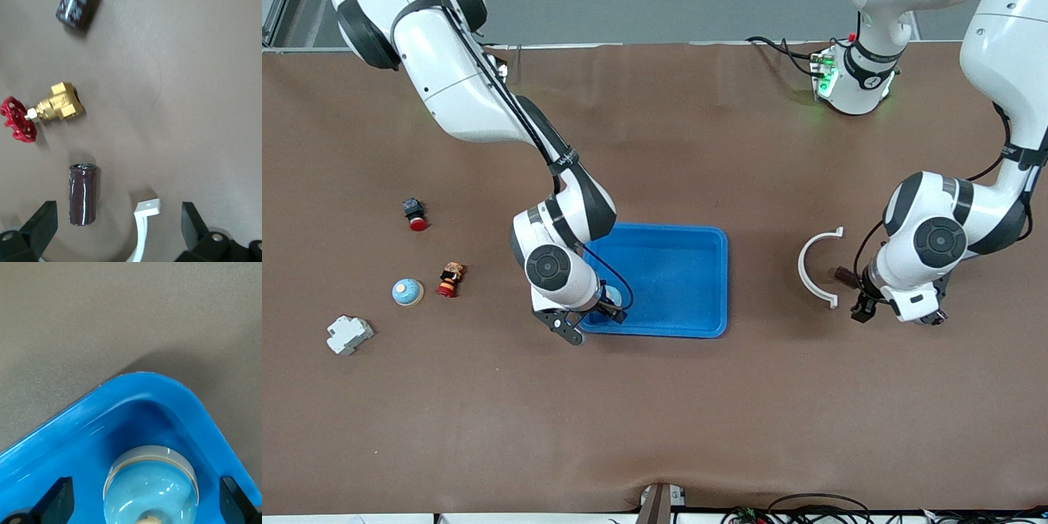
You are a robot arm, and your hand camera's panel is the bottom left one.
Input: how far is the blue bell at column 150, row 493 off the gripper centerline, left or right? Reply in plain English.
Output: 3 millimetres to the right to line up with the blue bell at column 150, row 493.
